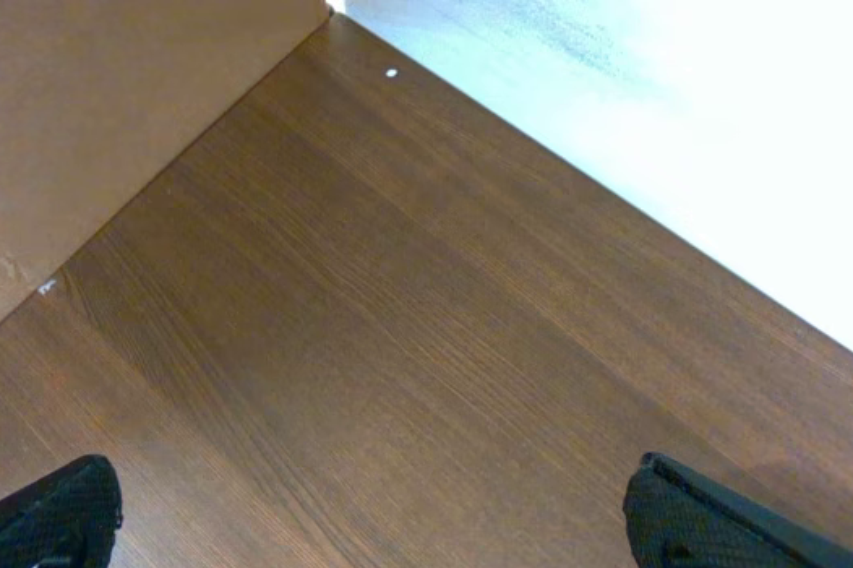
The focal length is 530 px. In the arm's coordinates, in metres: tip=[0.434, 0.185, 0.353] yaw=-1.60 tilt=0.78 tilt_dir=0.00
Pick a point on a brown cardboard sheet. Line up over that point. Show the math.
Brown cardboard sheet: pixel (36, 99)
Going straight down, the gripper lands at: (391, 474)
Offset right in the image ≈ -0.268 m
Offset up in the image ≈ 0.262 m
Image right, in the arm's axes = (cos(yaw), sin(yaw)) = (cos(-1.60), sin(-1.60)) = (-0.029, -1.000)
Image up, in the arm's axes = (-sin(yaw), cos(yaw)) = (1.000, -0.029)
Move = offset right × image right + offset up × image up = -0.268 × (-0.029, -1.000) + 0.262 × (1.000, -0.029) = (0.270, 0.260) m
New position = tip + move = (0.434, 0.185) + (0.270, 0.260) = (0.704, 0.445) m
Distance to move = √(0.270² + 0.260²) = 0.375 m
Lined up to begin with (within 0.02 m)? 0.375 ≥ 0.02, so no
